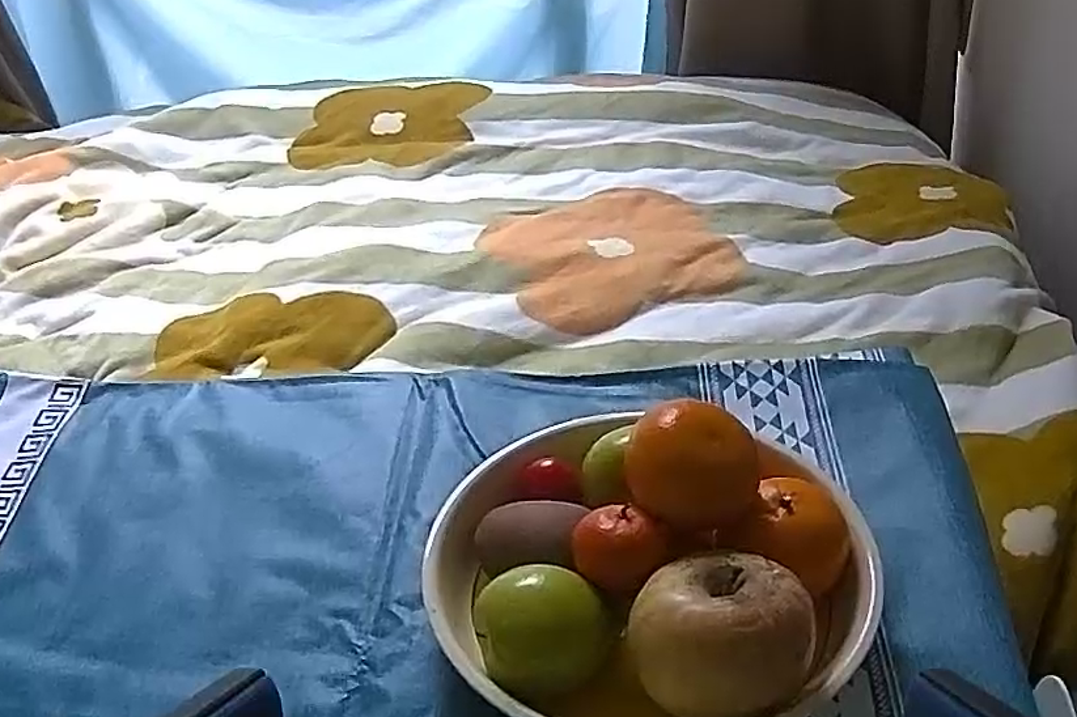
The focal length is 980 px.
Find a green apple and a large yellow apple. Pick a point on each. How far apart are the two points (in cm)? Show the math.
Green apple: pixel (541, 619), depth ~ 37.6 cm
Large yellow apple: pixel (724, 639), depth ~ 35.3 cm
Difference across the image ~ 6.8 cm
Depth difference = 37.6 - 35.3 = 2.3 cm
Distance = sqrt(difference across the image**2 + depth difference**2) = sqrt(6.8**2 + 2.3**2) = 7.2 cm
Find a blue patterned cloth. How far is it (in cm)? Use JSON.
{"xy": [233, 534], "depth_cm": 47.8}
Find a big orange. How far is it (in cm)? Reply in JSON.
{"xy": [691, 462], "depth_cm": 39.9}
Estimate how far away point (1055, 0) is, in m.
1.130
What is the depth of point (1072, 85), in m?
1.125
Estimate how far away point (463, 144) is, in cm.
125.2
